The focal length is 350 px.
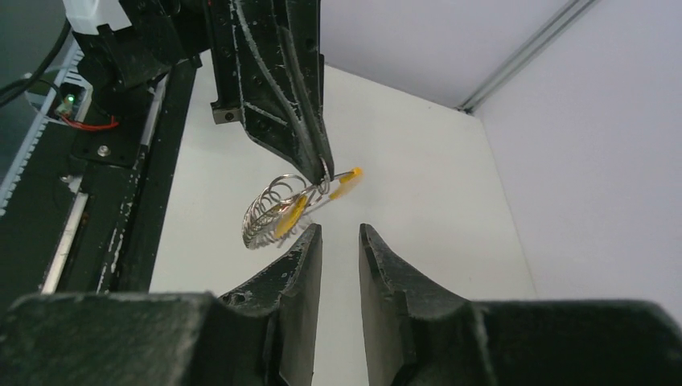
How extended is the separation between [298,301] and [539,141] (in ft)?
2.714

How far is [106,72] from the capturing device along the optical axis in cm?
38.3

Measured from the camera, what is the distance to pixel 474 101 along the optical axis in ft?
3.076

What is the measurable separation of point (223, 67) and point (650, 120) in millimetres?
691

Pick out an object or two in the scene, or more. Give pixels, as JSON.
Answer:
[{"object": "orange-headed key", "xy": [350, 178]}, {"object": "keyring", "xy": [269, 207]}]

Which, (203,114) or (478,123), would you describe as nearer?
(203,114)

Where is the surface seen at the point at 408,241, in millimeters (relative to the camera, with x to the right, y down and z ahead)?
(114, 86, 617)

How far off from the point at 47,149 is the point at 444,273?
0.615 m

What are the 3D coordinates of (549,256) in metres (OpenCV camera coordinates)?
(0.416, 0.129, 0.694)

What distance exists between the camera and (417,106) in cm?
82.4

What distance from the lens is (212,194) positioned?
49.7 cm

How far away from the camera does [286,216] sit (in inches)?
8.10

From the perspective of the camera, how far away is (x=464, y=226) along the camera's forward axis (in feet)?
2.308

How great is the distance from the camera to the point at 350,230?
0.574m

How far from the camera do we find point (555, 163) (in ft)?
2.349

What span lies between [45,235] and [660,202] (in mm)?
853

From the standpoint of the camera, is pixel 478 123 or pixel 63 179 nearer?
pixel 63 179

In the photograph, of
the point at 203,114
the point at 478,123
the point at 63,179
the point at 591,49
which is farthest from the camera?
the point at 478,123
